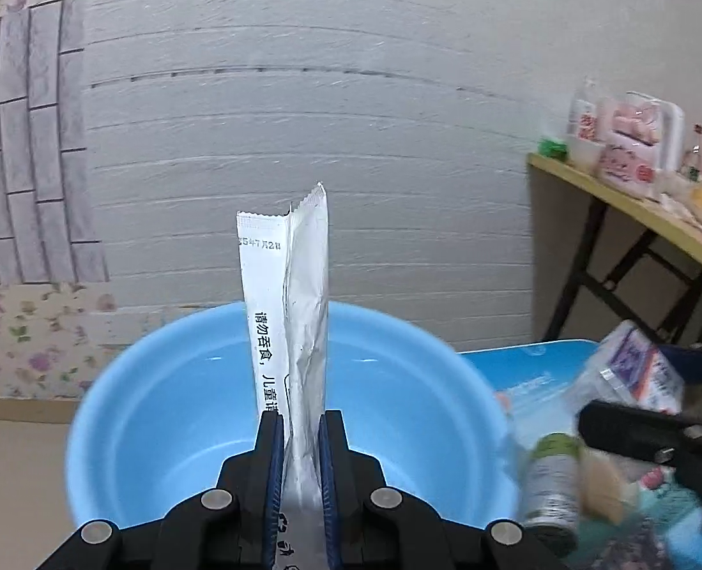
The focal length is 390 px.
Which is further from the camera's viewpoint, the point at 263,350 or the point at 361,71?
the point at 361,71

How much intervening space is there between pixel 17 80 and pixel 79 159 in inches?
8.92

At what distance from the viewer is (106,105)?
0.548m

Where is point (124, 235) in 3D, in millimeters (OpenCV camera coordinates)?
(-438, -107, 675)

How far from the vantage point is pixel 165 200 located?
667 mm

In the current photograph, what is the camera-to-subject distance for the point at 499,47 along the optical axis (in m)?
0.660

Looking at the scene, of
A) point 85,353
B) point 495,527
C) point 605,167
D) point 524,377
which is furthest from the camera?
point 85,353

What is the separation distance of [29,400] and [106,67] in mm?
893

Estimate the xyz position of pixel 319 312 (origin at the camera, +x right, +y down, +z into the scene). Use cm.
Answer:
(-1.0, 0.9, 12.8)

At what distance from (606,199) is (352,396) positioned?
0.592m

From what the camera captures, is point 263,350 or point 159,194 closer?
point 263,350

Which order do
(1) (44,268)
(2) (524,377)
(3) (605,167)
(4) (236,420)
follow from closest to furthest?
(4) (236,420), (2) (524,377), (3) (605,167), (1) (44,268)

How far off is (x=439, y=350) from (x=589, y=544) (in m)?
0.210

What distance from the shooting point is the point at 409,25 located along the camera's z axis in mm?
611

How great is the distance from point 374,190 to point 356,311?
50.0cm

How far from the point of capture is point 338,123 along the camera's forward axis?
2.232 feet

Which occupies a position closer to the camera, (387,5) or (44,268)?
(387,5)

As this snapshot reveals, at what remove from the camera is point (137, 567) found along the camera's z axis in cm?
5.3

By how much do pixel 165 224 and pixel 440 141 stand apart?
56.3 cm

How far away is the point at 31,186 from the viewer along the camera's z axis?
22.25 inches

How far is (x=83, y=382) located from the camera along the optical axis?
0.805 metres

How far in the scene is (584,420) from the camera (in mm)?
120

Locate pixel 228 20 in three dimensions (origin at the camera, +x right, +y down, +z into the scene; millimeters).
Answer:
(-190, -461, 537)
